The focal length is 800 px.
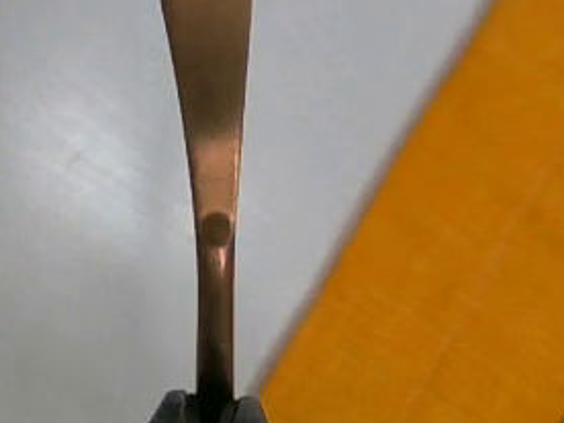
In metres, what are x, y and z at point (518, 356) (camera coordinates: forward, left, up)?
(0.291, -0.086, -0.053)

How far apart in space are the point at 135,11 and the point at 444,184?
0.400 ft

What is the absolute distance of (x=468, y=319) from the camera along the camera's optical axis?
0.946ft

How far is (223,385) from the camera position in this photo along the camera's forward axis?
0.140 meters

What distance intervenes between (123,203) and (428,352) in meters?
0.119

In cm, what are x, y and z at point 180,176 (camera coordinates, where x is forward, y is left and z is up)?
(27.5, 3.5, 1.1)

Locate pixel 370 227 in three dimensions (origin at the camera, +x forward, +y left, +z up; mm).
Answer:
(285, -31, -6)

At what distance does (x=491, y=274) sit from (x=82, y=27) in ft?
0.544

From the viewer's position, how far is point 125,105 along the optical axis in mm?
274

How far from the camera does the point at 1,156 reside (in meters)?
0.266

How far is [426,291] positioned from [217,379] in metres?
0.159

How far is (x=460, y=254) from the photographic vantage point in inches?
11.41

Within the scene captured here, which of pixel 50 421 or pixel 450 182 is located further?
pixel 450 182

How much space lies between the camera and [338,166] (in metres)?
0.285

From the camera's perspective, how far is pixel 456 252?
289 millimetres

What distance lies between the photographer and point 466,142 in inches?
11.54

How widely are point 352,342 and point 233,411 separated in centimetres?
15.9

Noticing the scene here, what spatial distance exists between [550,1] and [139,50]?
148mm

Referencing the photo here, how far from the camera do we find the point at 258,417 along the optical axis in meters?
0.123
